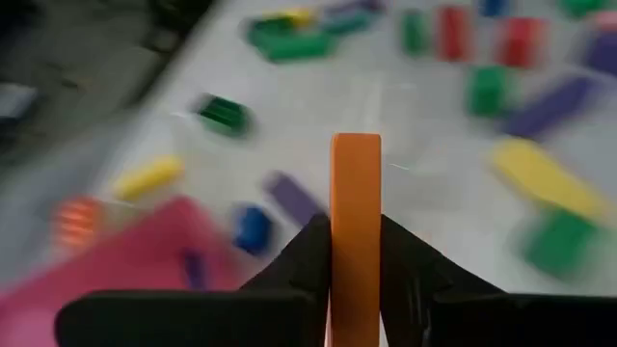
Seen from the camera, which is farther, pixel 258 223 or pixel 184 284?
pixel 184 284

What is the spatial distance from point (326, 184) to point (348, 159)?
0.196 metres

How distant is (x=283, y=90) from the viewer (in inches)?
14.74

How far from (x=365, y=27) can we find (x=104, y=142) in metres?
0.350

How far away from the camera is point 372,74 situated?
34.3 centimetres

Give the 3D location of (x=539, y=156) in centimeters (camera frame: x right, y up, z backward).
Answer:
(16.4, 1.5, -22.3)

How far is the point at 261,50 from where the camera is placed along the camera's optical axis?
43.6 centimetres

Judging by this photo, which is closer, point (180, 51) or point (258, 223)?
point (258, 223)

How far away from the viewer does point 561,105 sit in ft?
0.786

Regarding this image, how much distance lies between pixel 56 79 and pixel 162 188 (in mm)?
2781

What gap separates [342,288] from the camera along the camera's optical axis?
0.275 feet

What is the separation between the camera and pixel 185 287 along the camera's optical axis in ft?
0.857

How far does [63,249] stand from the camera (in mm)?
301

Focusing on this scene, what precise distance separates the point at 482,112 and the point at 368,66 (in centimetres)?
13.8

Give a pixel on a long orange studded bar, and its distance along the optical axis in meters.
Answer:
(356, 226), 0.084 meters

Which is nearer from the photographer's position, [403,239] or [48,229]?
[403,239]

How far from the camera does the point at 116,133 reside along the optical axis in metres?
0.417

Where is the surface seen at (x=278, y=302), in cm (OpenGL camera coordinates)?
(-0.4, -1.4, -3.5)
